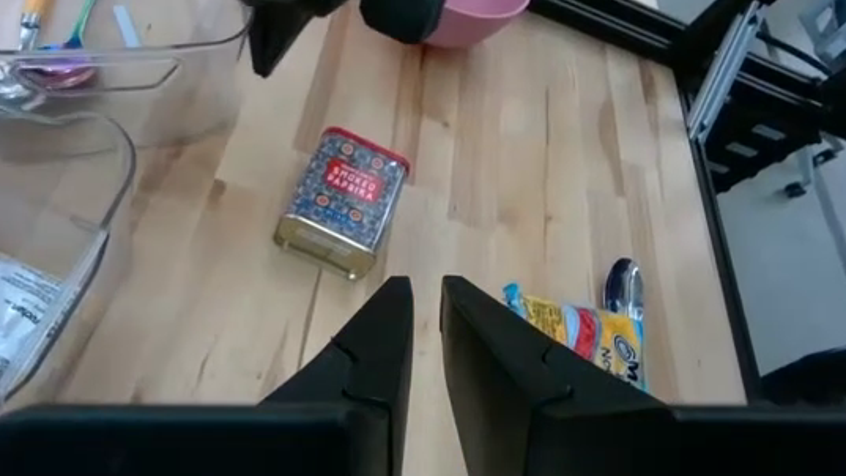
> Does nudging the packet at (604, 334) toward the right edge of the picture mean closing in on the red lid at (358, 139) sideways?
no
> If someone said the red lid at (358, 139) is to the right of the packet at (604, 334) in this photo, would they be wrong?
yes
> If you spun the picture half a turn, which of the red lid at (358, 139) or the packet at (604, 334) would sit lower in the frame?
the red lid
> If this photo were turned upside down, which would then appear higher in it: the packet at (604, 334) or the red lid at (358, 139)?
the packet
